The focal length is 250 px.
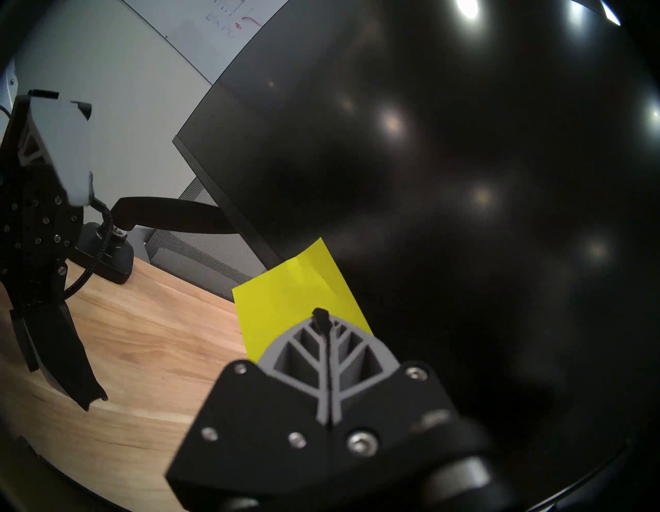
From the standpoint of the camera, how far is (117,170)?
1.229 m

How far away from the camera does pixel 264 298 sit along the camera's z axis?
0.168m

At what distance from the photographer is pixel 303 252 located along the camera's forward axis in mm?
174

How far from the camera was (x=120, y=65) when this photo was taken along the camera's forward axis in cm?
99.8

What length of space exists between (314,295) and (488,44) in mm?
211

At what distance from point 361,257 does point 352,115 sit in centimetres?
11.6

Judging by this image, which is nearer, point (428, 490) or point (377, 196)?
point (428, 490)

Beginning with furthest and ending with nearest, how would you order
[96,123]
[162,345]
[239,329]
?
[96,123], [239,329], [162,345]

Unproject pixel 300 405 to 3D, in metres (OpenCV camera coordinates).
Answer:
(-0.007, 0.040, 0.061)

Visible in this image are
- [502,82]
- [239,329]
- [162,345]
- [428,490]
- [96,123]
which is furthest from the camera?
[96,123]

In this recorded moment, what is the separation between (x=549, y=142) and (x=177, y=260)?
3.063 ft

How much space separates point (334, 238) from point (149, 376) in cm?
28.1

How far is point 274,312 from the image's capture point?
16.0 centimetres

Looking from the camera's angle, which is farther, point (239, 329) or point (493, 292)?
point (239, 329)

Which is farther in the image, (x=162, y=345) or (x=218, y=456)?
(x=162, y=345)

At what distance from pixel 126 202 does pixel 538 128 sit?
46.9cm

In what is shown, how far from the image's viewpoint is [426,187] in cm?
14.0

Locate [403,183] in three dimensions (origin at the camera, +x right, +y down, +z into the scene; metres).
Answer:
(0.046, -0.040, 0.148)

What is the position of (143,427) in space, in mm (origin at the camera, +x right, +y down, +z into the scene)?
(-180, 174, 202)

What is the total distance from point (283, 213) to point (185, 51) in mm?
1586

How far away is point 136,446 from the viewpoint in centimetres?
17.9

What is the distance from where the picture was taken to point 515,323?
98mm

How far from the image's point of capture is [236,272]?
95.0 cm
